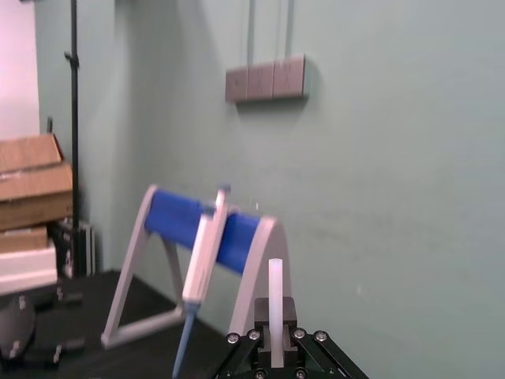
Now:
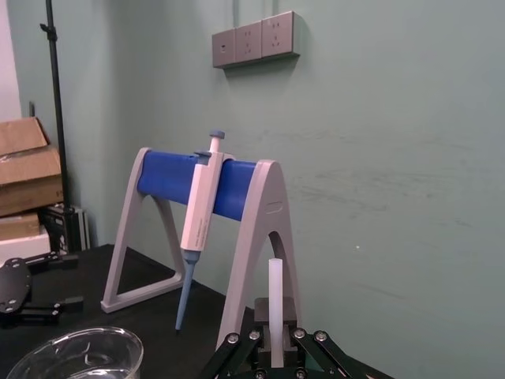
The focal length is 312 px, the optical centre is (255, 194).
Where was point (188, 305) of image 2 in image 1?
[187, 343]
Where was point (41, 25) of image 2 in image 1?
[65, 55]
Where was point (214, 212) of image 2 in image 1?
[217, 261]
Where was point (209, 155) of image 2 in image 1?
[215, 208]
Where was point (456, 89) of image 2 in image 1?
[461, 143]
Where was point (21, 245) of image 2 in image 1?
[28, 258]
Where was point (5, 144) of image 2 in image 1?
[21, 159]
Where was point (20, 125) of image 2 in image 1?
[37, 142]
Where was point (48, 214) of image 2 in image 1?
[57, 228]
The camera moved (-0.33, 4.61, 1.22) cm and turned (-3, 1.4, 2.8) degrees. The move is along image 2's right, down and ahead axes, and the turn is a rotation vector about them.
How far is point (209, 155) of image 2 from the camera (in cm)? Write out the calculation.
Same point in image 1: (215, 208)
Lens distortion: small
Without the rotation = (215, 208) rotated by (3, -1.4, -2.8) degrees = (208, 194)
Disparity in y = 194 - 155 = 39 px
Pixels from centre = 194 - 194 = 0 px
Depth = (focal length * move down - pixels from centre * move ahead) / disparity = (312 * 4.61 - 0 * 1.22) / 39 = (1438.32 - 0) / 39 = 1438.32 / 39 = 36.9 cm
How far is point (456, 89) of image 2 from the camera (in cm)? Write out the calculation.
Same point in image 1: (461, 143)
Lens distortion: small
Without the rotation = (461, 143) rotated by (3, -1.4, -2.8) degrees = (449, 117)
Disparity in y = 117 - 89 = 28 px
Pixels from centre = 117 - 194 = -77 px
Depth = (focal length * move down - pixels from centre * move ahead) / disparity = (312 * 4.61 - (-77) * 1.22) / 28 = (1438.32 - (-93.94)) / 28 = 1532.26 / 28 = 54.7 cm
